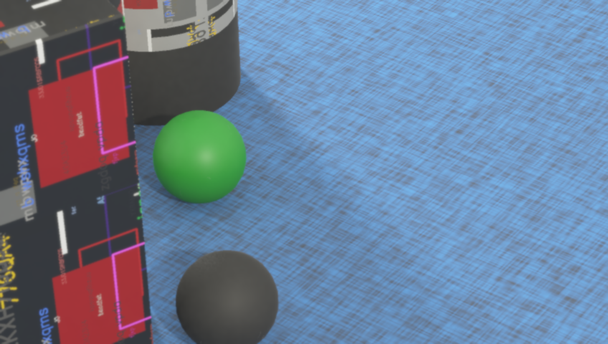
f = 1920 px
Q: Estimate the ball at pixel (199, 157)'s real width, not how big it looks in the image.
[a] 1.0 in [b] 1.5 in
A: b
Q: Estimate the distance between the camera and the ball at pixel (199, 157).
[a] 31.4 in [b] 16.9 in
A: a
